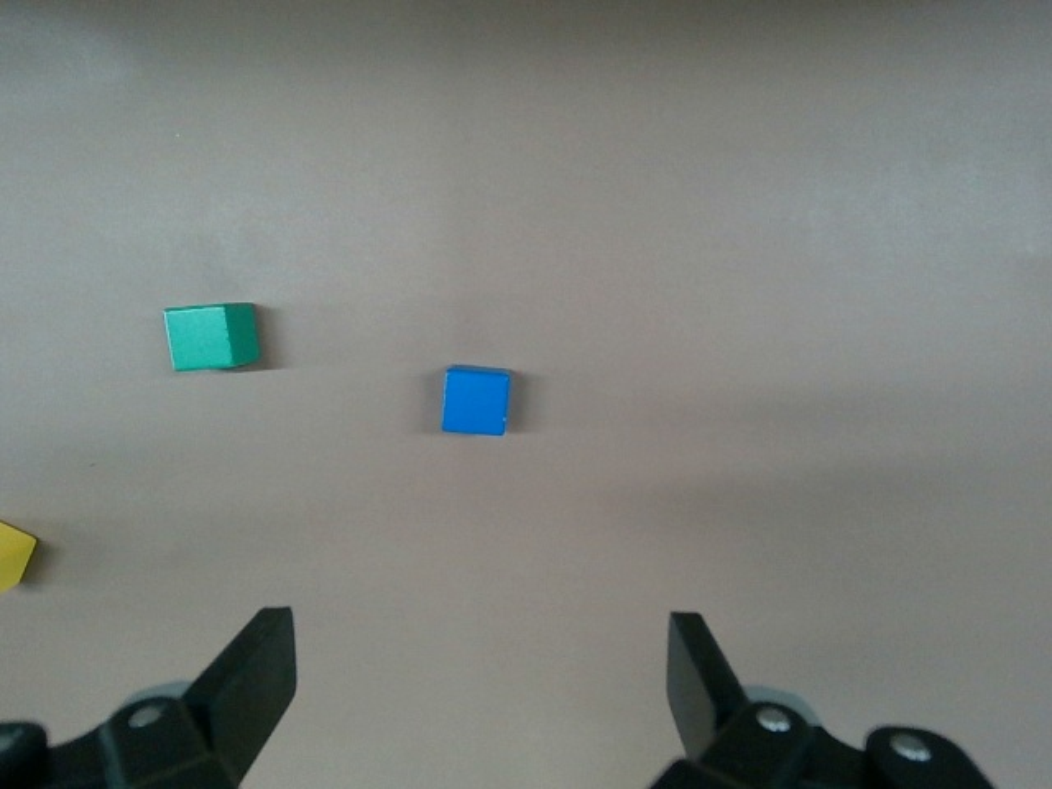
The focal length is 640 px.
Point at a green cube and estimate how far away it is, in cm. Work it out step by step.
Location: (211, 339)
Opposite edges: (210, 304), (215, 368)
Size in the image = sqrt((215 - 210)^2 + (368 - 304)^2) = 64 px
Real size ≈ 5.0 cm
Distance from the camera = focal length * real size / size in the image = 640 * 5.0 / 64 = 50.0 cm
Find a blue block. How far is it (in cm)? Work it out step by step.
Location: (474, 401)
Opposite edges: (472, 435), (479, 368)
Size in the image = sqrt((479 - 472)^2 + (435 - 368)^2) = 67 px
Real size ≈ 5.3 cm
Distance from the camera = focal length * real size / size in the image = 640 * 5.3 / 67 = 50.6 cm
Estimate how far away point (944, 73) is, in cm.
50.9
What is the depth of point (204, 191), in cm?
52.4
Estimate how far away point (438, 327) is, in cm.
54.2
